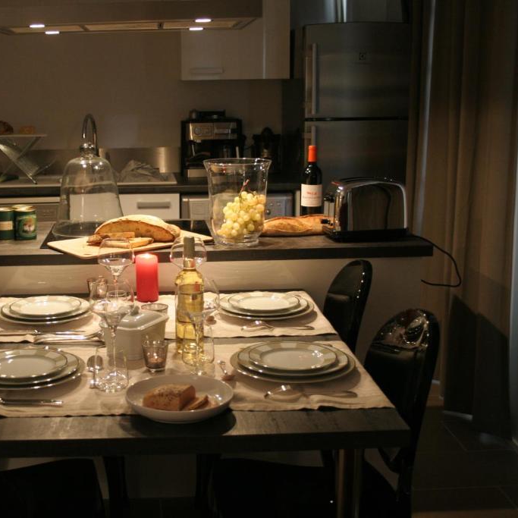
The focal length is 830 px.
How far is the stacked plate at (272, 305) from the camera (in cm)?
242.0
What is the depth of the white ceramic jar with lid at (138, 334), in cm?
202.1
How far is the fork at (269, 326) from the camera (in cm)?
229.9
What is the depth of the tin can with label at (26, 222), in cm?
287.3
